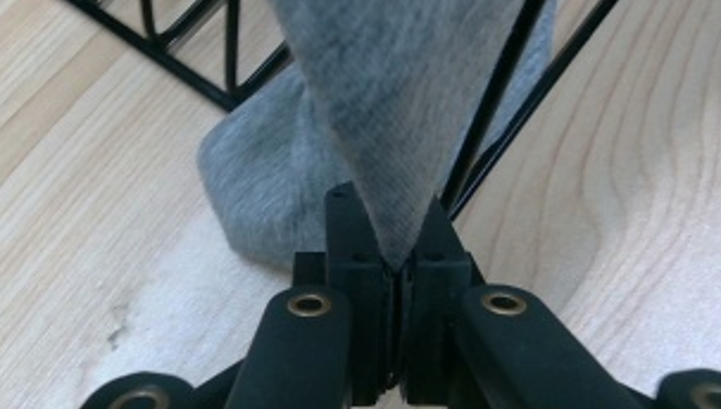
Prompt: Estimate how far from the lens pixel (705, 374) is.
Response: Around 0.061 meters

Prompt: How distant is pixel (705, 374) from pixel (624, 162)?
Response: Around 0.075 meters

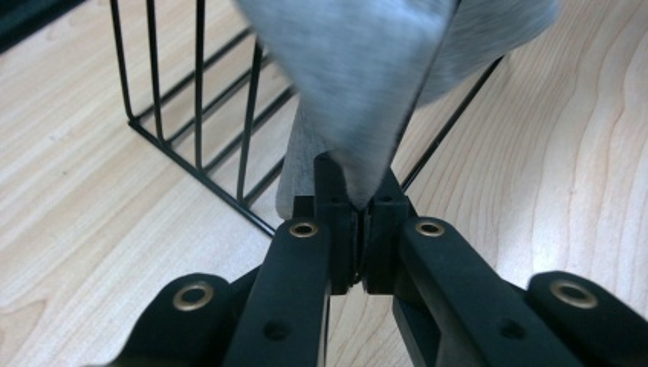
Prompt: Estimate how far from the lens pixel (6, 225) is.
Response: Around 0.177 meters

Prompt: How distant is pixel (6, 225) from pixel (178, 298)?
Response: Around 0.188 meters

